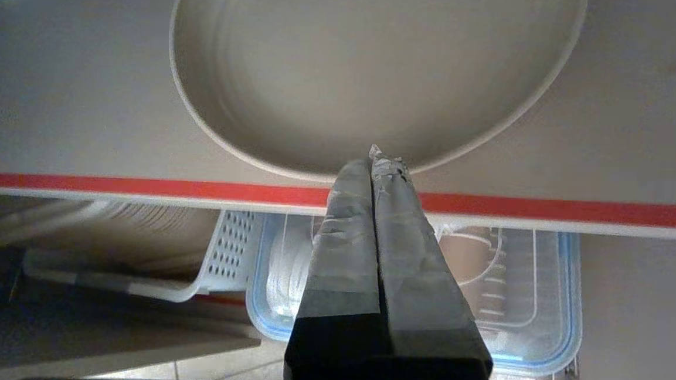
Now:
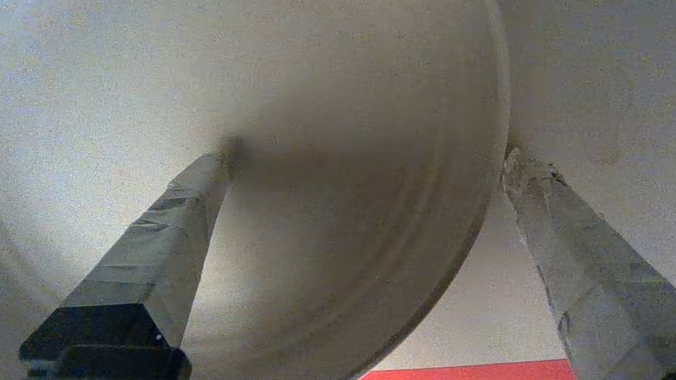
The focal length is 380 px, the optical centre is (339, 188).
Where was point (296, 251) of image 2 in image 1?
[418, 119]
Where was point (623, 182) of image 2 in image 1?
out of view
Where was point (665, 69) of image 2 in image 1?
out of view
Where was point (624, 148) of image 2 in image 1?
out of view
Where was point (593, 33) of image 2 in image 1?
out of view
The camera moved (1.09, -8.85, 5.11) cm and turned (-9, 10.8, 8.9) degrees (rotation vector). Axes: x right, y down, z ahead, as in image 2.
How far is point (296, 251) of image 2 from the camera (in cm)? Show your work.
In image 1: (418, 119)
Lens distortion: small
Corrected for the turn = (418, 119) rotated by (9, -10.8, -8.9) degrees = (331, 51)
Shift in y = 51 - 251 = -200 px
Pixels from centre = 51 - 188 = -137 px
Depth = (focal length * move down - pixels from centre * move ahead) / shift = (380 * (-8.85) - (-137) * 5.11) / (-200) = (-3363 - (-700.07)) / (-200) = -2662.93 / (-200) = 13.3 cm
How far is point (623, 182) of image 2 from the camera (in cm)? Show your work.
In image 1: out of view, so can't triangulate
Depth ≈ 13.1 cm
